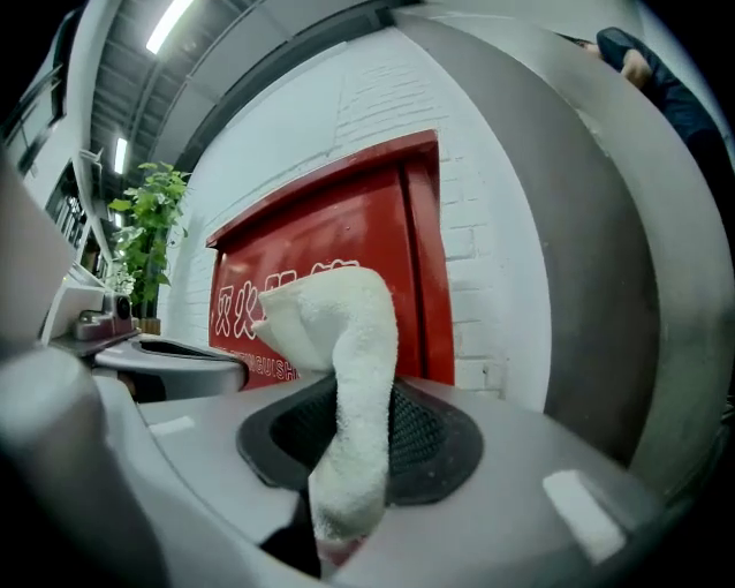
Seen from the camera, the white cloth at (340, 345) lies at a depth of 9.1 cm.
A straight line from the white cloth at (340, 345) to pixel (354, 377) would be 1.8 cm long.
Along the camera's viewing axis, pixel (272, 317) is 10.9 cm out.
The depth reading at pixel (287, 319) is 10.6 cm.
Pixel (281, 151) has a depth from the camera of 60.6 cm.
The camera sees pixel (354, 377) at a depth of 8.3 cm.
